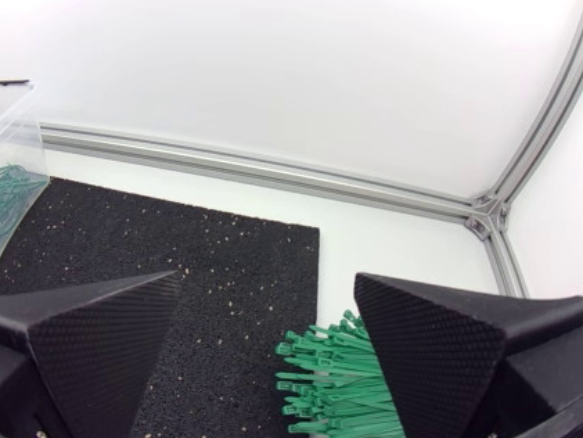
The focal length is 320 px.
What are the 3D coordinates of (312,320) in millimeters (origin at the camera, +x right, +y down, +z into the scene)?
(27, 127, 377)

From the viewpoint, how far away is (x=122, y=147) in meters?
0.489

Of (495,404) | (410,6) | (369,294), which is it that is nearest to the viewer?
(495,404)

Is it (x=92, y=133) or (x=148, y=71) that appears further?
(x=92, y=133)

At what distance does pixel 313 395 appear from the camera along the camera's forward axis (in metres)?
0.237

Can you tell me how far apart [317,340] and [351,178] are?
33.2 cm

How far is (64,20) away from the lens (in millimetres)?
339

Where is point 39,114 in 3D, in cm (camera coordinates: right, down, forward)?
(-52.6, -21.1, 47.6)

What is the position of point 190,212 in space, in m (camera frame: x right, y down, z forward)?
(-0.149, -0.008, 0.449)

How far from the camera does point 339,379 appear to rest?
254mm

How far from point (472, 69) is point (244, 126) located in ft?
1.267

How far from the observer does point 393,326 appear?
0.082 metres

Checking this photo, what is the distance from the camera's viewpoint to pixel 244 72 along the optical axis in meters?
0.430

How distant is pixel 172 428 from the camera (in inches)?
10.14

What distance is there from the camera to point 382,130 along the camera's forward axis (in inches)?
19.31

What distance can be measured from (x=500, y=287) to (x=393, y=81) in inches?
16.13

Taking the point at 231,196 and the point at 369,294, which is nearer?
the point at 369,294

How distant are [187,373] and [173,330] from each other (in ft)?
0.179

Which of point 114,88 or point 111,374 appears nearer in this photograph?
point 111,374

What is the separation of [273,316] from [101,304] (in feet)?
1.073

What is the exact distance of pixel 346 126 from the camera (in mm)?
491

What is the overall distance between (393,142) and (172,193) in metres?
0.378

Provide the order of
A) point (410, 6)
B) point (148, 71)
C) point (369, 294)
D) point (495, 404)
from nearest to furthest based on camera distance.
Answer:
point (495, 404), point (369, 294), point (410, 6), point (148, 71)
